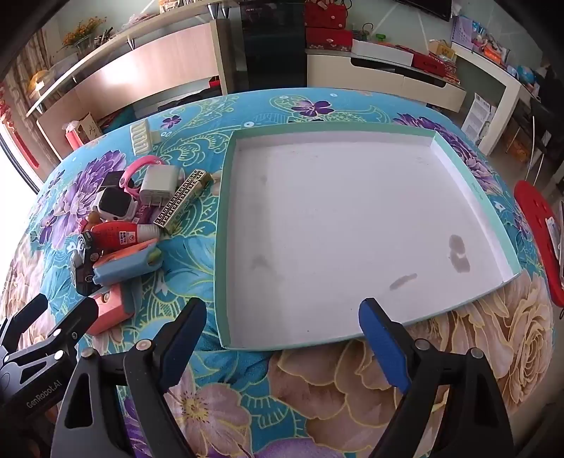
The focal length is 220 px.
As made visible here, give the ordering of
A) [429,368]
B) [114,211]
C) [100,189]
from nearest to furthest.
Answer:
[429,368] < [114,211] < [100,189]

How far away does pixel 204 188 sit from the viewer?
22.7cm

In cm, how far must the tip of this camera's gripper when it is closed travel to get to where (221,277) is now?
5.0

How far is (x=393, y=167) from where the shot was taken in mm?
225

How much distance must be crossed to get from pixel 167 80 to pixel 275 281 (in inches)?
60.51

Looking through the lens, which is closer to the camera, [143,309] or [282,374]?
[282,374]

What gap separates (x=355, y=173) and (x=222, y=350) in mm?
216

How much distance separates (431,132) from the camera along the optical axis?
0.755 ft

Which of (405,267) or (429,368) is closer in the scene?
(429,368)

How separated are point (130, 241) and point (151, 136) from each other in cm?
20.0

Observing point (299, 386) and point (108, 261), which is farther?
point (108, 261)

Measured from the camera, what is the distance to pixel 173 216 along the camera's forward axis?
197 millimetres

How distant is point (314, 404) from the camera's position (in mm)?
119

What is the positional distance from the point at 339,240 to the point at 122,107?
1.827 m

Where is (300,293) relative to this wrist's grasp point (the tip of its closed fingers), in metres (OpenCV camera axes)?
(0.013, 0.002, 0.033)

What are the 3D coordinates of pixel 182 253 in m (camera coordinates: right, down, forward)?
(-0.092, 0.010, 0.187)

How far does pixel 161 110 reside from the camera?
38.79 inches

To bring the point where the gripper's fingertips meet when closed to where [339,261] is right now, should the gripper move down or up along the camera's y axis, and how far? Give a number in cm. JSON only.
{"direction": "up", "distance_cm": 2.1}

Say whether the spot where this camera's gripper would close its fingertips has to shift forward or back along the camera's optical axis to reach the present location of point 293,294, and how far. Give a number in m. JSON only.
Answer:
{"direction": "forward", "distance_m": 0.032}

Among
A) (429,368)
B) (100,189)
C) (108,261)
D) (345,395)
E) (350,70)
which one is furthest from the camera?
(350,70)

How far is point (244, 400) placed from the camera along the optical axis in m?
0.123

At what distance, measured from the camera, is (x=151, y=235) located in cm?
18.7

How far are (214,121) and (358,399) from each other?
0.385m

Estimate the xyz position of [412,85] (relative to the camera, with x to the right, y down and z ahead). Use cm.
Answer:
(88.8, -105.5, 96.1)

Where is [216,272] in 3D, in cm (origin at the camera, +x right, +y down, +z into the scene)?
(-4.5, 2.1, 14.5)

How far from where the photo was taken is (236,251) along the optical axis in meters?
0.182

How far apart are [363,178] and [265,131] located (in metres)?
0.126
